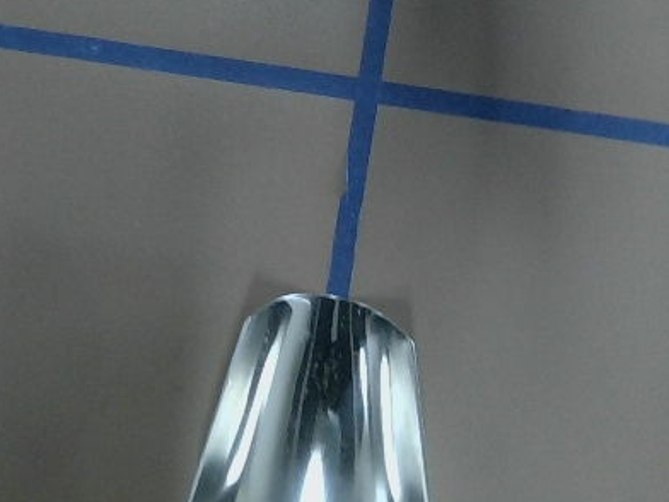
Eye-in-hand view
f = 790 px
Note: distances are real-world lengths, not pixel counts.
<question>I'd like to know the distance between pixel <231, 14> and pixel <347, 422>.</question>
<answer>18 cm.</answer>
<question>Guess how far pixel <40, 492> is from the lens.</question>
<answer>33 cm.</answer>
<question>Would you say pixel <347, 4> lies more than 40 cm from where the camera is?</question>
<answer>No.</answer>
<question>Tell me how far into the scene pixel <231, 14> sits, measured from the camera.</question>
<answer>34 cm.</answer>
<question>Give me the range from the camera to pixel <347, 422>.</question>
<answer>32 cm.</answer>
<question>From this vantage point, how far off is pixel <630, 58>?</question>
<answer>35 cm.</answer>
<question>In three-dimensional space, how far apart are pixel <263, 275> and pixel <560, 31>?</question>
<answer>16 cm.</answer>
